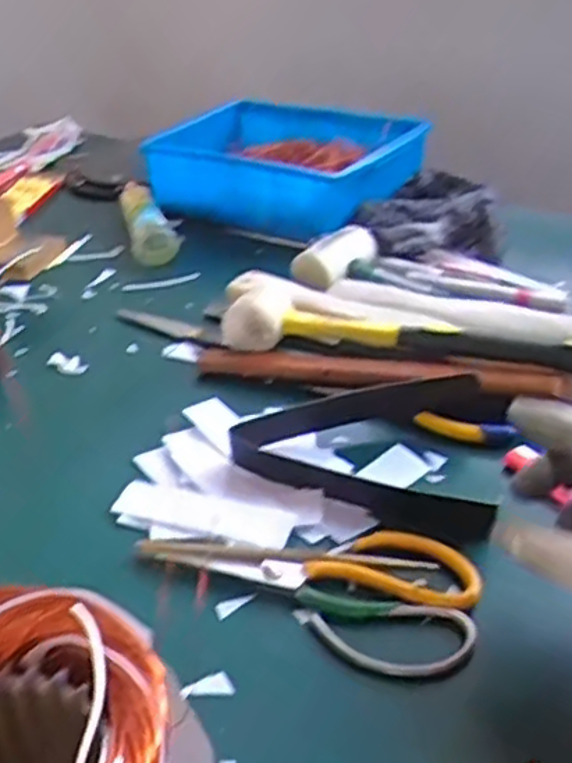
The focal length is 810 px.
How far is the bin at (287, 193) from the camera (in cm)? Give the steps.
Edges: (140, 144), (415, 174)
Actual size ≈ 33.2 cm
Size in pixels = √((415 − 140)² + (174 − 144)²) = 277 px
Depth = focal length × actual size ÷ size in pixels = 810 × 33.2 ÷ 277 = 97.1 cm
